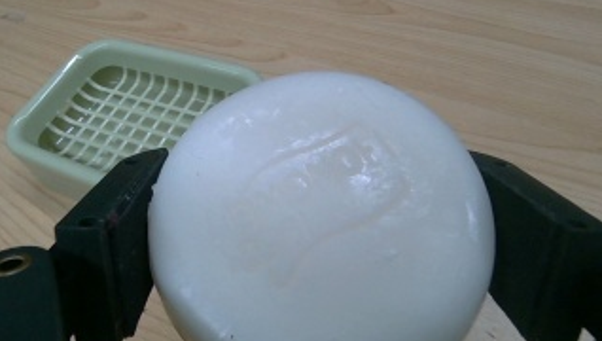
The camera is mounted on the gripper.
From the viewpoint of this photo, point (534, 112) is 214 mm away.
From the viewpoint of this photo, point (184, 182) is 76 mm away.
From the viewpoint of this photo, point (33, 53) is 280 mm away.
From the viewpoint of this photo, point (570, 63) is 230 mm away.
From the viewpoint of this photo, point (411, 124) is 79 mm away.
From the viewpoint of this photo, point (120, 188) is 75 mm away.
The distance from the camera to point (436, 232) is 71 mm.
